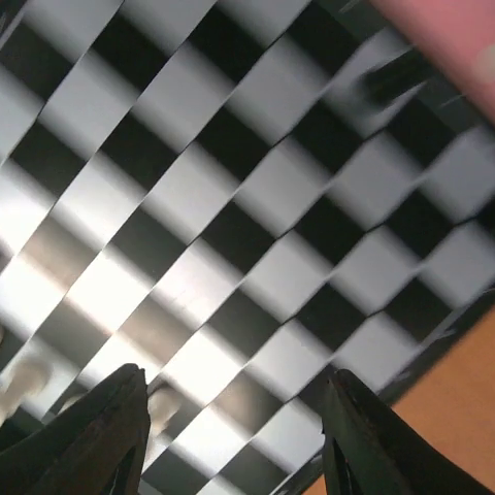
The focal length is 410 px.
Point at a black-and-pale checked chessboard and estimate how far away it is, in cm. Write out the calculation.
Pixel: (201, 210)
Opposite edges: (48, 361), (381, 20)
Apparent size = √((381 - 48)² + (361 - 20)²) = 477 px
True size ≈ 23.5 cm
Depth = focal length × true size / apparent size = 410 × 23.5 / 477 = 20.2 cm
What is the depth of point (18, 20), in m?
0.18
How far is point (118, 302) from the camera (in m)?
0.21
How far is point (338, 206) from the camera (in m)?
0.20
